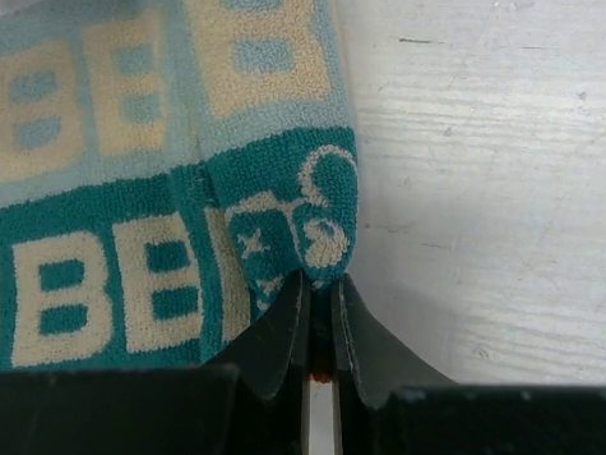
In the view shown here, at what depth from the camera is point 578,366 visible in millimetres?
149

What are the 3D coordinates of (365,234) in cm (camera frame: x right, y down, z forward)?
(2.0, 0.2, 16.1)

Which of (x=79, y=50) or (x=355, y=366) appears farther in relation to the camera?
(x=79, y=50)

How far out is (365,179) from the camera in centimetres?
15.9

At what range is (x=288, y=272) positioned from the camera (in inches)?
5.55

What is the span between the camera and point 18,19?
0.168 m

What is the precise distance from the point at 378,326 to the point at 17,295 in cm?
13.0

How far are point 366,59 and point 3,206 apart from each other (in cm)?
12.9

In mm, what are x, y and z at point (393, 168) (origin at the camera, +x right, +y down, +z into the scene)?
(29, -19, 157)

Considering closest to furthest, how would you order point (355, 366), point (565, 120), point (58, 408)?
point (58, 408) → point (355, 366) → point (565, 120)

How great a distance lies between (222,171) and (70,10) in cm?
7.9

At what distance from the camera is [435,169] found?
15.4cm

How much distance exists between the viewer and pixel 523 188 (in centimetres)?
14.9

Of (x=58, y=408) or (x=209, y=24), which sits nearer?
(x=58, y=408)

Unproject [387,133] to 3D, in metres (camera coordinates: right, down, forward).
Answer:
(0.027, -0.029, 0.157)

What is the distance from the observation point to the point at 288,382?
7.2cm

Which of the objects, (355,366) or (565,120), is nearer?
(355,366)

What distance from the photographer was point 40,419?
3.3cm

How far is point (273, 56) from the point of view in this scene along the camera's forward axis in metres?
0.142

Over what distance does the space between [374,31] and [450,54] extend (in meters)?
0.025

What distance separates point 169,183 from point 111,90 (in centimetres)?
3.6

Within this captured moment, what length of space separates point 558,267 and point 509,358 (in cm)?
3.2

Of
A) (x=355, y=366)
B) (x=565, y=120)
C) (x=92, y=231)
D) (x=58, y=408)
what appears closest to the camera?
(x=58, y=408)
